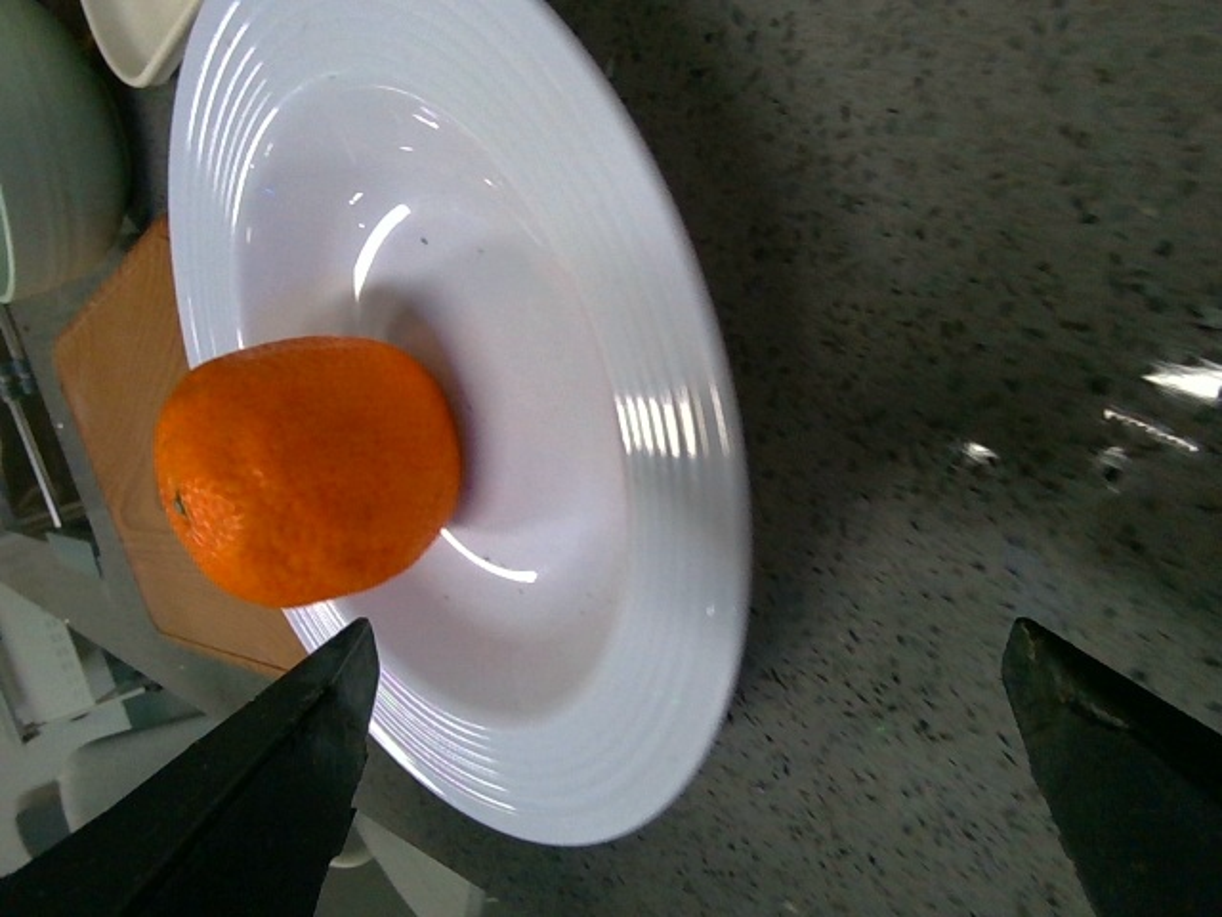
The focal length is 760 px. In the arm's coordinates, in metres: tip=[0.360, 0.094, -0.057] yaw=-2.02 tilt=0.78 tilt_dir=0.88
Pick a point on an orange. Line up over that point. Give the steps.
Orange: at (308, 463)
Going straight down, the gripper lands at: (871, 516)
Error right in the picture ≈ -0.106 m
Error up in the picture ≈ -0.003 m
Picture right, in the arm's axes = (cos(yaw), sin(yaw)) = (cos(-2.02), sin(-2.02)) = (-0.434, -0.901)
Picture up, in the arm's axes = (-sin(yaw), cos(yaw)) = (0.901, -0.434)
Move = error right · picture right + error up · picture up = -0.106 · (-0.434, -0.901) + (-0.003) · (0.901, -0.434) = (0.043, 0.097) m
Goal = tip + move = (0.360, 0.094) + (0.043, 0.097) = (0.403, 0.191) m
Distance to move = √(0.043² + 0.097²) = 0.106 m
Lined up before the move (within 0.02 m)? 0.106 ≥ 0.02, so no
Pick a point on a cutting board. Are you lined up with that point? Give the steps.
Cutting board: at (121, 358)
Going straight down, the gripper lands at: (871, 516)
Error right in the picture ≈ -0.399 m
Error up in the picture ≈ -0.032 m, after correcting for the viewing angle (in raw pixels, the point is above the landing spot)
Picture right, in the arm's axes = (cos(yaw), sin(yaw)) = (cos(-2.02), sin(-2.02)) = (-0.434, -0.901)
Picture up, in the arm's axes = (-sin(yaw), cos(yaw)) = (0.901, -0.434)
Move = error right · picture right + error up · picture up = -0.399 · (-0.434, -0.901) + (-0.032) · (0.901, -0.434) = (0.144, 0.373) m
Goal = tip + move = (0.360, 0.094) + (0.144, 0.373) = (0.504, 0.467) m
Distance to move = √(0.144² + 0.373²) = 0.400 m
Lined up (within 0.02 m)? 0.400 ≥ 0.02, so no
